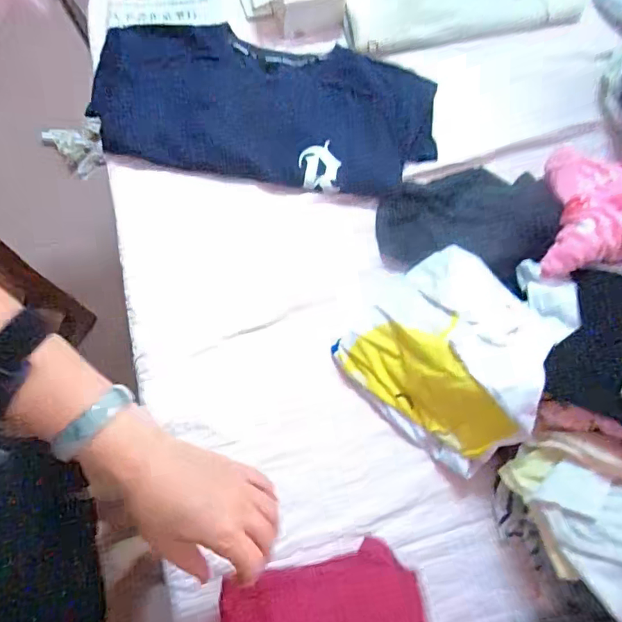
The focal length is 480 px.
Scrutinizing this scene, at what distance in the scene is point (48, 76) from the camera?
93.1 centimetres

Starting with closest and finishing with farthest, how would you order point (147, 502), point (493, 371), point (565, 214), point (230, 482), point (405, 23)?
point (147, 502) → point (230, 482) → point (493, 371) → point (565, 214) → point (405, 23)

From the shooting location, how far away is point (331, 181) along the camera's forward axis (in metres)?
0.599

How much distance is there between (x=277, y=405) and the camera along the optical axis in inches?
21.03

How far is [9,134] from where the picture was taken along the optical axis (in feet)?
3.453

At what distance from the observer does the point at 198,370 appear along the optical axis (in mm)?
545

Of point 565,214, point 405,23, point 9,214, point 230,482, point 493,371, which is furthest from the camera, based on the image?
point 9,214

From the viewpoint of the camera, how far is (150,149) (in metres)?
0.637

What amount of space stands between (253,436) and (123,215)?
12.76 inches

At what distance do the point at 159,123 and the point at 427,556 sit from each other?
0.623 metres

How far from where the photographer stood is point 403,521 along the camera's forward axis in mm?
501

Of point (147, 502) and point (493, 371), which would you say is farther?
point (493, 371)

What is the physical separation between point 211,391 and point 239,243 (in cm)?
18.6

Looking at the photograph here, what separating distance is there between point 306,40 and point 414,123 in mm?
199

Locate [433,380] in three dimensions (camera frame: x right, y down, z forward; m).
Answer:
(0.124, 0.070, 0.481)

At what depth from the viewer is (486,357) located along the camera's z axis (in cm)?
45.8

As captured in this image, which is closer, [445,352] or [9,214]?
[445,352]

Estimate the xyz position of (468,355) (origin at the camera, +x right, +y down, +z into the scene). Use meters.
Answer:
(0.153, 0.043, 0.461)

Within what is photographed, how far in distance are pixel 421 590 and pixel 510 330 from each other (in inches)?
10.78

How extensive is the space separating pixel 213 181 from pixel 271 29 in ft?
0.817

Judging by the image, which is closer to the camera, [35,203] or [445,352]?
[445,352]

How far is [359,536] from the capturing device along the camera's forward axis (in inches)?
19.49

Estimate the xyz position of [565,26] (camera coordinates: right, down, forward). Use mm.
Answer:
(372, -416, 697)
